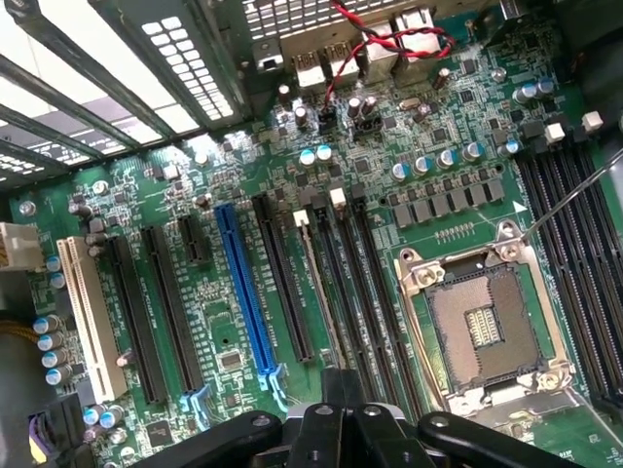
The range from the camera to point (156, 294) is 0.205 m.
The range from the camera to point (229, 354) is 0.205 m.
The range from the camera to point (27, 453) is 0.185 m.
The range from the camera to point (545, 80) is 0.202 m.
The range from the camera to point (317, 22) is 0.174 m.
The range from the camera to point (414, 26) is 0.181 m.
